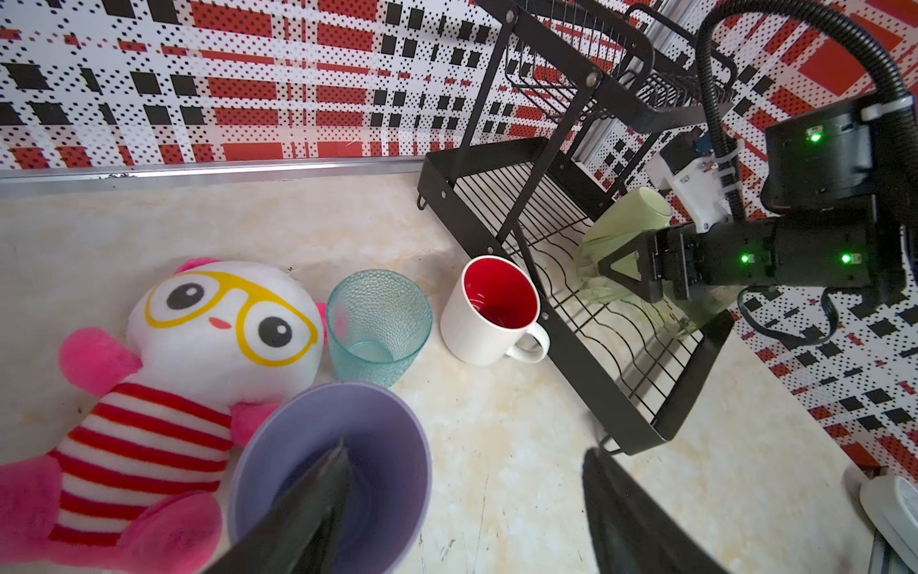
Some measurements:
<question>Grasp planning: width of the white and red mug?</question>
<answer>99 mm</answer>
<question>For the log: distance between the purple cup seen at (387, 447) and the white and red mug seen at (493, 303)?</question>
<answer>210 mm</answer>
